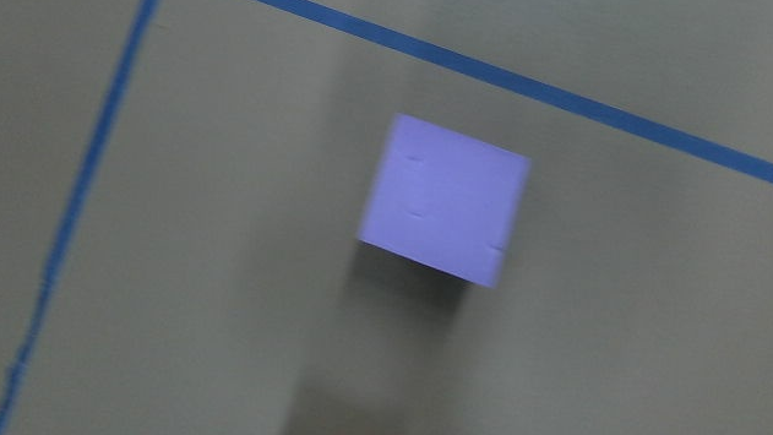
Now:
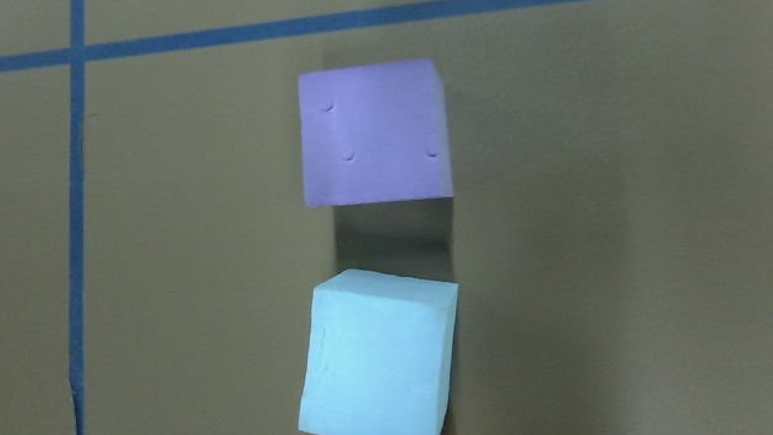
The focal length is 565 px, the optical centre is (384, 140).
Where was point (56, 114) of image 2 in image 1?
[121, 8]
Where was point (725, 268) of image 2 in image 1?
out of view
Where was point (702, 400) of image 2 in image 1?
out of view
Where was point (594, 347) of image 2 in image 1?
out of view
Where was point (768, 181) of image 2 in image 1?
out of view
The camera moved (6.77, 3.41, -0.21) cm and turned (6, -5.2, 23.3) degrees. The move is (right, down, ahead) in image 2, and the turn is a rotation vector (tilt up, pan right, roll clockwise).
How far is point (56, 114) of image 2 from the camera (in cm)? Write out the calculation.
In image 1: (121, 8)
Lens distortion: small
With the camera's turn undone = (121, 8) rotated by (-6, 5.2, -23.3) degrees = (165, 170)
Disparity in x = 165 - 56 = 109 px
Pixels from centre = 165 - 384 = -219 px
Depth = (focal length * move right - pixels from centre * move ahead) / disparity = (565 * 6.77 - (-219) * (-0.21)) / 109 = (3825.05 - 45.99) / 109 = 3779.06 / 109 = 34.7 cm
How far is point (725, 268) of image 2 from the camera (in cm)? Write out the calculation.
In image 1: out of view, so can't triangulate
Depth by eye ~ 27.0 cm
